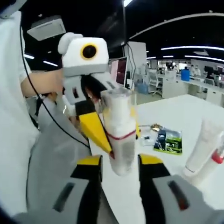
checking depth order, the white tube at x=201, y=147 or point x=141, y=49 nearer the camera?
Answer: the white tube at x=201, y=147
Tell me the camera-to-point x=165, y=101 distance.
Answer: 29.1 inches
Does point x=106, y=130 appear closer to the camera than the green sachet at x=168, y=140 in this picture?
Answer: yes
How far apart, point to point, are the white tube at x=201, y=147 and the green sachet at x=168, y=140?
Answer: 8.1 inches
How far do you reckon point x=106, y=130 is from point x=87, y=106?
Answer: 1.5 inches
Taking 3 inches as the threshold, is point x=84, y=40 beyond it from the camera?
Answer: yes
